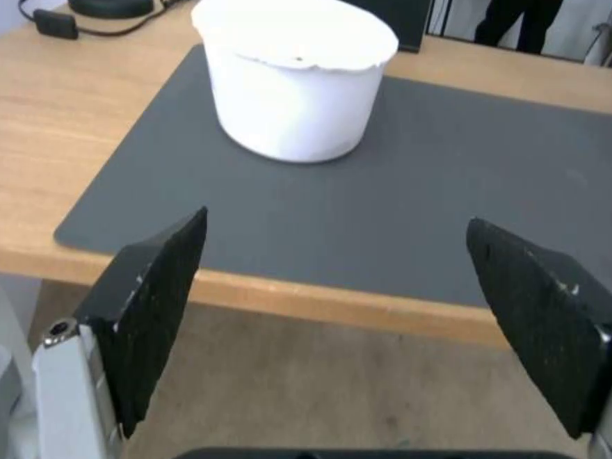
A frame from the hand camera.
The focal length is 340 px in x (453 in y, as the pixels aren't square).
how far past the bowl seen at 295,83 is the spot at pixel 73,126, depth-wise
A rough figure will do. Answer: About 6 cm.
Based on this photo, what's the distance between the spot at pixel 144,438 and the bowl seen at 295,83? A rough figure will do. Answer: About 89 cm.
Which is more close to camera, the spot at pixel 208,188 or the spot at pixel 144,438? Answer: The spot at pixel 208,188.
Depth comparison between the spot at pixel 148,304 and the spot at pixel 41,302: which is farther? Answer: The spot at pixel 41,302.
Okay, how far behind the spot at pixel 246,261 does the spot at pixel 64,159 sit? A rough figure will do. Answer: About 6 cm.
